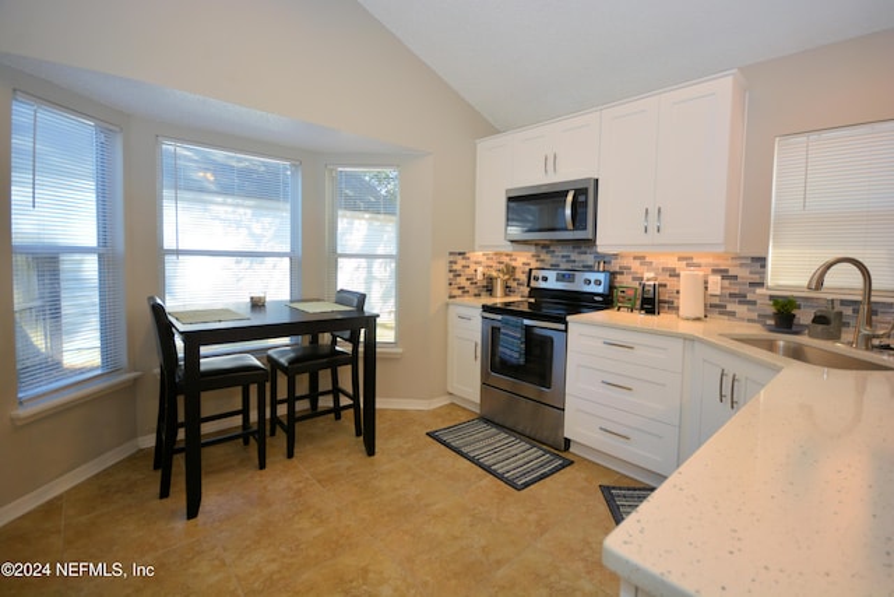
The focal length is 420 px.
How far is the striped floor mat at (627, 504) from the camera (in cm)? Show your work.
Edges: (599, 488), (655, 488)
True size ~ 30.1 cm
Size in pixels = 655 - 599 = 56 px
Distance from the camera = focal length * true size / size in pixels = 420 * 30.1 / 56 = 225.8 cm
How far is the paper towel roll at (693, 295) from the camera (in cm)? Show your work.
Edges: (691, 271), (691, 319)
True size ~ 29.4 cm
Size in pixels = 319 - 271 = 48 px
Distance from the camera = focal length * true size / size in pixels = 420 * 29.4 / 48 = 257.2 cm
